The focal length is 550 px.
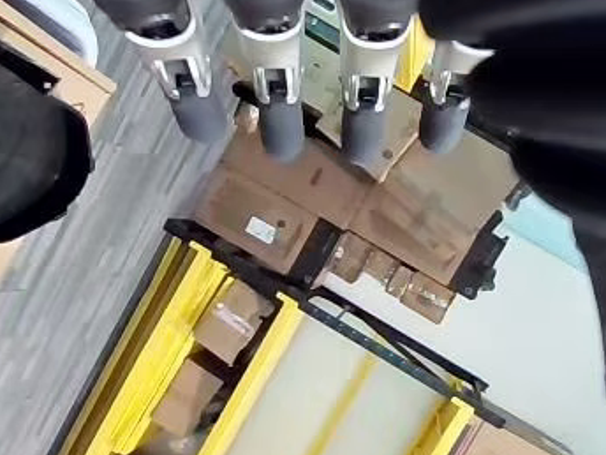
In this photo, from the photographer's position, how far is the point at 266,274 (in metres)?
1.98

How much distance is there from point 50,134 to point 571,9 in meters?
0.43

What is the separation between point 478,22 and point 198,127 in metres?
0.12

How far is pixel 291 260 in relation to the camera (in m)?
1.99

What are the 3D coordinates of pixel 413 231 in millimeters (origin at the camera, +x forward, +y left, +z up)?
(1889, -382, -15)

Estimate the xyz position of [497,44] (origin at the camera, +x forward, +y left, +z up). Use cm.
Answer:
(7.4, -2.6, 2.4)

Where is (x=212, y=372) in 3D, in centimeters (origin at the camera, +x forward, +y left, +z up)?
(207.0, 34.0, -54.8)

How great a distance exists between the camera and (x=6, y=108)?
38.1 centimetres

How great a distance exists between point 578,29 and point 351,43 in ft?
0.34

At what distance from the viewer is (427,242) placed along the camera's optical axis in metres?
1.88

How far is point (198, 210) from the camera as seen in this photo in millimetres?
2099

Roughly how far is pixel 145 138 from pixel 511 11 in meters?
1.62

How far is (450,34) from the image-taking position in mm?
77

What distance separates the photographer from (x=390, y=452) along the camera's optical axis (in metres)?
2.21

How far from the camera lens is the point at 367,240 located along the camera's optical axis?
6.398 feet

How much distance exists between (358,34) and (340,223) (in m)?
1.80

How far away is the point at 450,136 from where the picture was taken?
0.17 m
